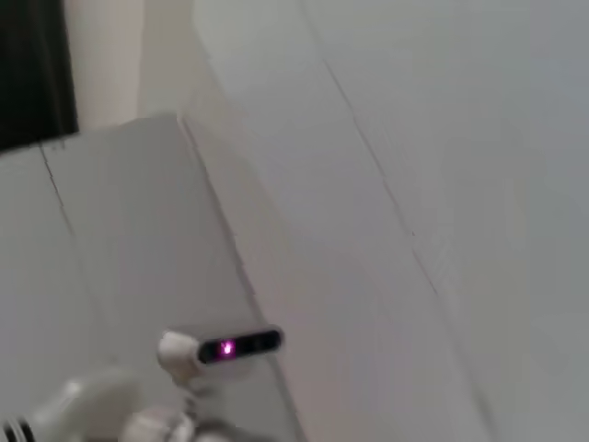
When the point at (379, 38) and the point at (513, 209) are compared by distance to the camera, the closer is the point at (513, 209).
In this photo, of the point at (134, 299) and the point at (214, 86), the more distant one is the point at (134, 299).
The camera sees the point at (507, 361) at a depth of 590 millimetres.
